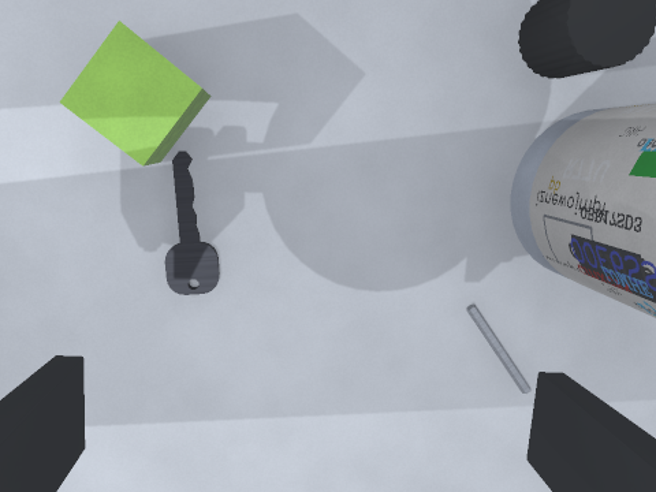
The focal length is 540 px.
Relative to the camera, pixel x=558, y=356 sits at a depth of 221 mm.
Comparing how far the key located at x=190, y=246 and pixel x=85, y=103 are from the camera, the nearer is pixel x=85, y=103.
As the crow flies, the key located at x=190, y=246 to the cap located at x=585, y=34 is 145 mm.
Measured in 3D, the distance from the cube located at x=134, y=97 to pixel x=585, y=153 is 136 mm.
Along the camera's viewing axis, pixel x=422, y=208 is 203 mm out.
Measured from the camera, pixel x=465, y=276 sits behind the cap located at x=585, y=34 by 44 mm.
